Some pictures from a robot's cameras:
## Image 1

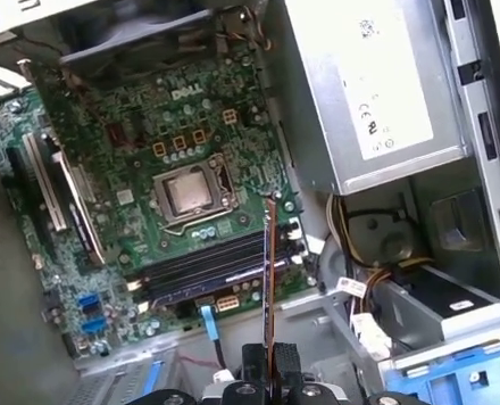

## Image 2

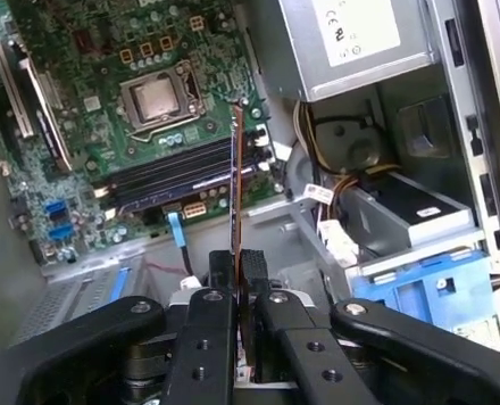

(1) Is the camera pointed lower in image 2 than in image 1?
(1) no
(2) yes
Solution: (2)
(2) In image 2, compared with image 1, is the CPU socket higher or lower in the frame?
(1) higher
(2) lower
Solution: (1)
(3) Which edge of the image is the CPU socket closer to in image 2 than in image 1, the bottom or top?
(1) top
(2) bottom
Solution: (1)
